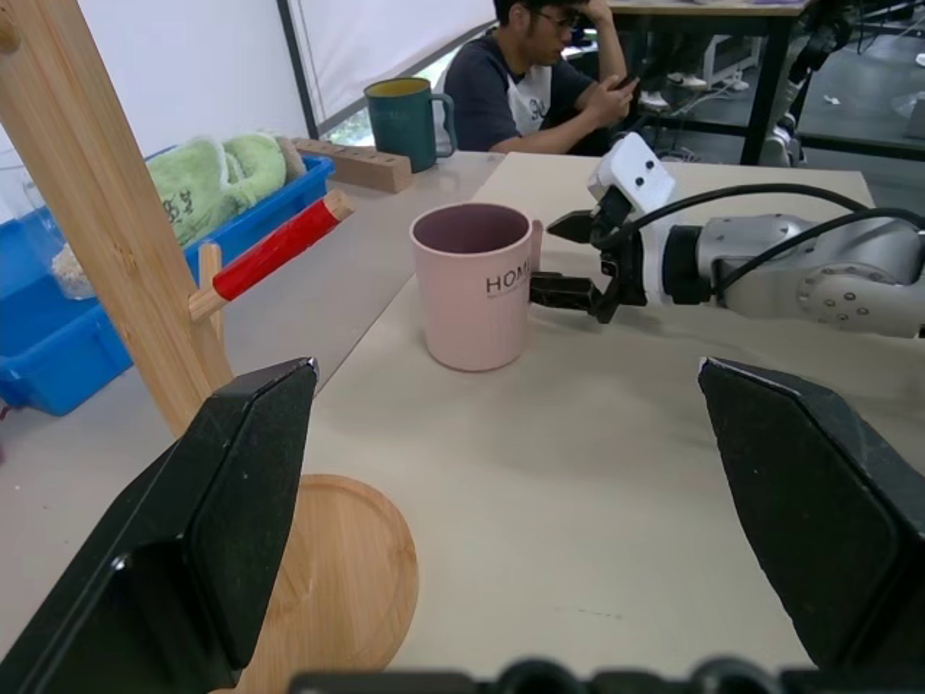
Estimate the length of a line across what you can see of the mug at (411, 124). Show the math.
Real span ≈ 10.2 cm
Edges: (374, 132), (453, 116)
Span in the image = √((453 − 374)² + (132 − 116)²) = 81 px
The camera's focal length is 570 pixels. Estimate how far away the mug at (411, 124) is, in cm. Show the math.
Distance from the camera = focal length × real span ÷ span in the image = 570 × 10.2 ÷ 81 = 71.8 cm
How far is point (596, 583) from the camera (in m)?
0.28
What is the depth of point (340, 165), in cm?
71.3
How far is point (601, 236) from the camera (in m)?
0.37
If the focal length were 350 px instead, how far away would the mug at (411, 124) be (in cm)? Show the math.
Distance from the camera = focal length × real span ÷ span in the image = 350 × 10.2 ÷ 81 = 44.1 cm
